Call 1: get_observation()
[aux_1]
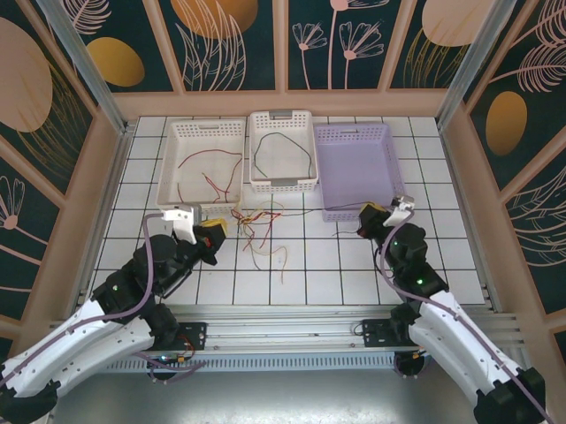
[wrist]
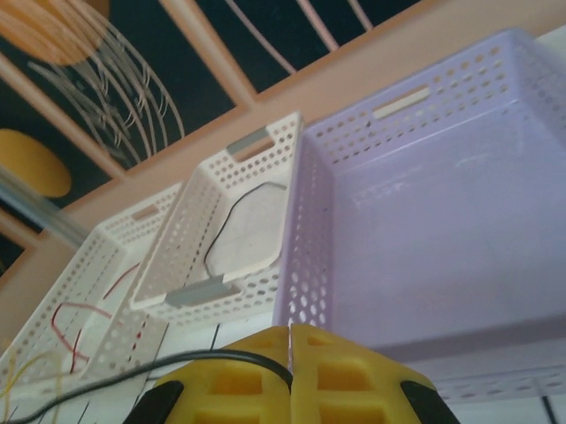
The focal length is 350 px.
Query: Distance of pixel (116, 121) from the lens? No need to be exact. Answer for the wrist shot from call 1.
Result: Roughly 66 cm
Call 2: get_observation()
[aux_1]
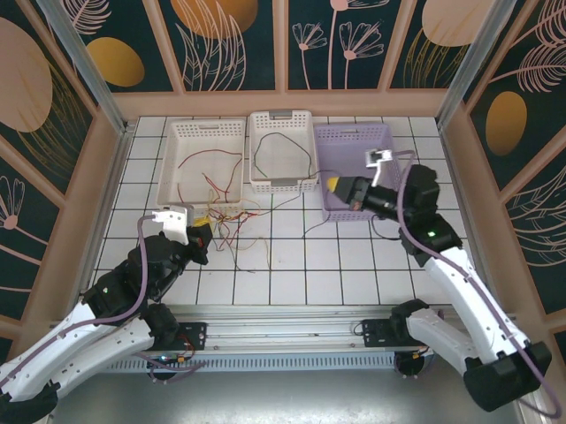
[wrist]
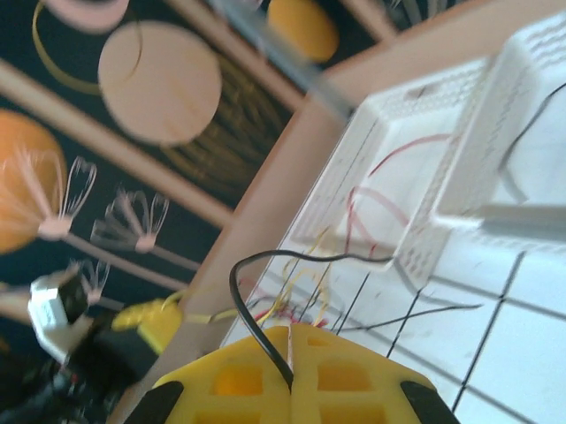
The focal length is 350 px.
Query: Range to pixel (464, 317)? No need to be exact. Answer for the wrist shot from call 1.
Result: Roughly 26 cm
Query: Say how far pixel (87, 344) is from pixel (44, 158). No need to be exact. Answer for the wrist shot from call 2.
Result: Roughly 49 cm
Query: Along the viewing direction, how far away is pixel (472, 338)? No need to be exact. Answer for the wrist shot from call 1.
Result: Roughly 25 cm
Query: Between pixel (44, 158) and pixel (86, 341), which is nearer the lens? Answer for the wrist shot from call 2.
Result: Pixel (86, 341)
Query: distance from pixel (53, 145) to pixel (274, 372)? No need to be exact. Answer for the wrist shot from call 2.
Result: Roughly 76 cm
